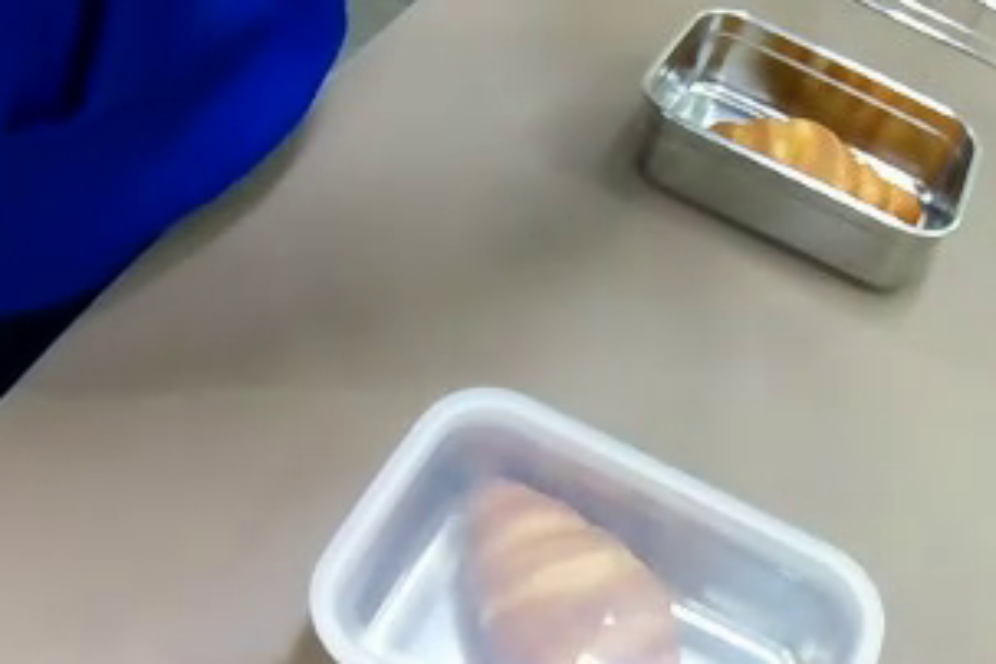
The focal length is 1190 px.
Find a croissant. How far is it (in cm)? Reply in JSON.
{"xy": [800, 146], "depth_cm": 64.8}
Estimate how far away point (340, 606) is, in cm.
39.9
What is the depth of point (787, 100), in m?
0.711
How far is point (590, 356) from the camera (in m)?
0.565
